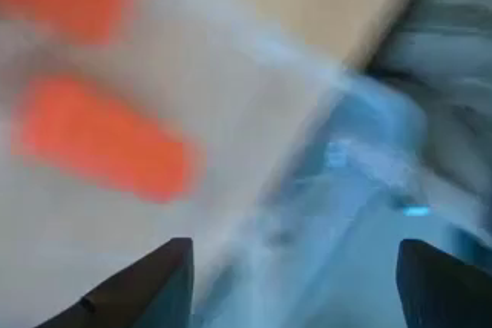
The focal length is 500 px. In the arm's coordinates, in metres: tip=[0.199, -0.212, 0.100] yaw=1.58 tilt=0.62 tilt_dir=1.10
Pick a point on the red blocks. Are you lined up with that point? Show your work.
Red blocks: at (104, 140)
Going straight down, the gripper lands at: (119, 76)
Gap right in the image ≈ -0.011 m
Gap up in the image ≈ -0.025 m
Image right, in the arm's axes = (cos(yaw), sin(yaw)) = (cos(1.58), sin(1.58)) = (-0.009, 1.000)
Image up, in the arm's axes = (-sin(yaw), cos(yaw)) = (-1.000, -0.009)
Move = gap right * image right + gap up * image up = -0.011 * (-0.009, 1.000) + (-0.025) * (-1.000, -0.009) = (0.025, -0.011) m
Target = tip + move = (0.199, -0.212) + (0.025, -0.011) = (0.224, -0.223) m
Length of the move = sqrt(0.025^2 + (-0.011)^2) = 0.027 m
Lined up (within 0.02 m)? 0.027 >= 0.02, so no
